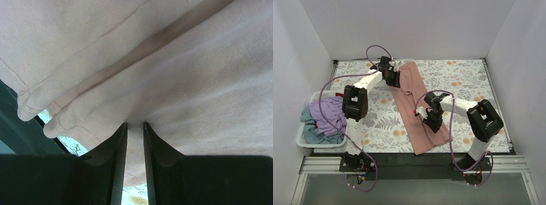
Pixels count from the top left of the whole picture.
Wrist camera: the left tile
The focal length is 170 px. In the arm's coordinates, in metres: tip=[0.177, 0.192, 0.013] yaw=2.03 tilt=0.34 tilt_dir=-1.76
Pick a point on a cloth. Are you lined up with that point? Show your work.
Cloth: at (170, 64)
Where the gripper would land: (136, 122)
Error right in the picture ≈ 0.023 m
Error up in the picture ≈ 0.059 m
Picture right, in the arm's axes = (cos(yaw), sin(yaw)) = (cos(2.03), sin(2.03)) = (-0.443, 0.896)
Picture up, in the arm's axes = (-sin(yaw), cos(yaw)) = (-0.896, -0.443)
Move = error right × picture right + error up × picture up = 0.023 × (-0.443, 0.896) + 0.059 × (-0.896, -0.443) = (-0.063, -0.006) m
New position = tip + move = (0.177, 0.192) + (-0.063, -0.006) = (0.114, 0.186) m
Length of the move = √((-0.063)² + (-0.006)²) = 0.063 m
Lined up (within 0.02 m)? 0.063 ≥ 0.02, so no
